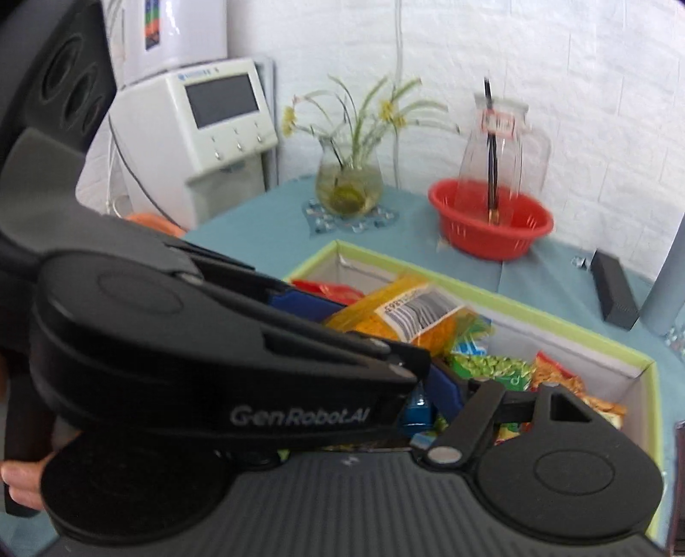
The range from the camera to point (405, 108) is 489 millimeters.
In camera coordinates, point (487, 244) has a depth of 387 millimeters.
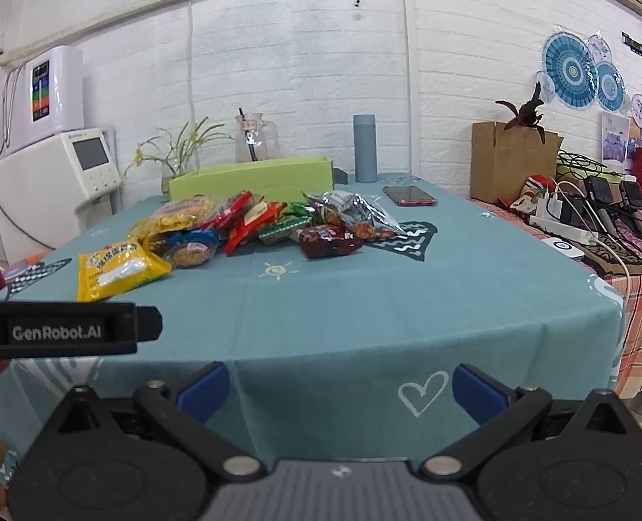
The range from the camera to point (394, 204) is 629 millimeters.
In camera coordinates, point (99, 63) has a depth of 856 millimeters.
